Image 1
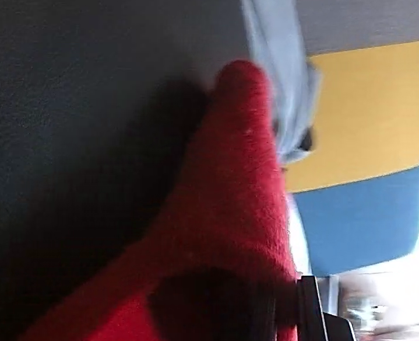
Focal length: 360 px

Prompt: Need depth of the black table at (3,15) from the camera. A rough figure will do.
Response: 4 in.

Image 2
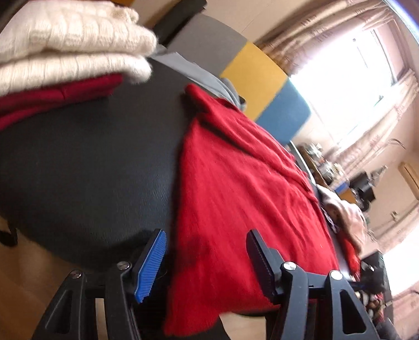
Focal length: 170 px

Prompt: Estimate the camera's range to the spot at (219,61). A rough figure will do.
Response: 35 in.

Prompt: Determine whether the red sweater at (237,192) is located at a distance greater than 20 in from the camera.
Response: Nope.

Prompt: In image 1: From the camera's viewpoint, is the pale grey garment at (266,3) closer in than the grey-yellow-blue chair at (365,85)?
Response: Yep.

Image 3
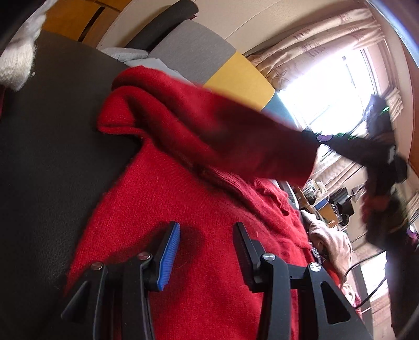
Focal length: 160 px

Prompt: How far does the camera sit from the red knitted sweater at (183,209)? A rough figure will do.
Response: 6 in.

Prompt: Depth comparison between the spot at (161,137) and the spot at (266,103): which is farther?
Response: The spot at (266,103).

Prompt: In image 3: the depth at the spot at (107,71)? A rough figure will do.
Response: 9 in.

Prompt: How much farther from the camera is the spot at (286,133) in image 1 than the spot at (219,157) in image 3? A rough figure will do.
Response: 21 in.

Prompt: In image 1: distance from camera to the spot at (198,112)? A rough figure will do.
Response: 9 in.

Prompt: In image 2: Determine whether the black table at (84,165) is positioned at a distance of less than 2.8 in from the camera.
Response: Nope.

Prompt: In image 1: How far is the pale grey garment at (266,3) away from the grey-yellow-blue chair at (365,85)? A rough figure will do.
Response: 16 in.

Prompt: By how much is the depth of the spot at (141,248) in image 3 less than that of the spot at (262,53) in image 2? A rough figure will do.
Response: 32 in.

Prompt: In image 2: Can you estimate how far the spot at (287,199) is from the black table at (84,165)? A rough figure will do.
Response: 12 in.

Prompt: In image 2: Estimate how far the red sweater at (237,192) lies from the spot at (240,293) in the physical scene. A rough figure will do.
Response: 5 in.

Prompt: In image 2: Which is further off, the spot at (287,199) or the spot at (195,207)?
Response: The spot at (287,199).

